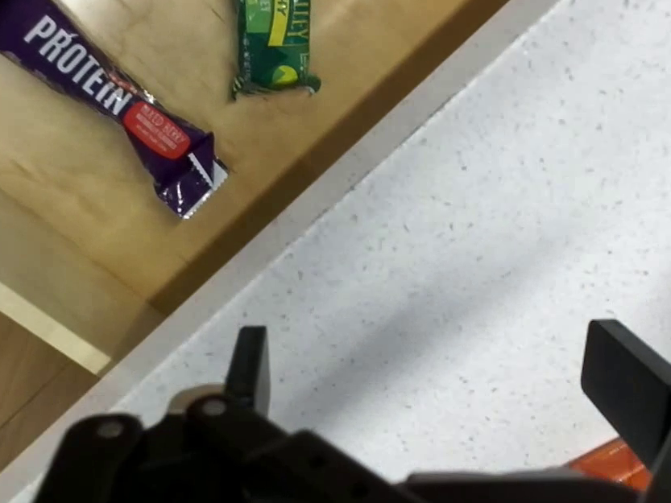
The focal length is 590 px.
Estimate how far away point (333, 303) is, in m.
0.245
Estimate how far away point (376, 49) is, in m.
0.353
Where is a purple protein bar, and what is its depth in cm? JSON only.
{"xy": [18, 26], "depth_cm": 29.5}
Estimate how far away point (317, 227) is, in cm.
22.9
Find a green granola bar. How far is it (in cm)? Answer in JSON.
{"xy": [273, 23], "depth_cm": 31.1}
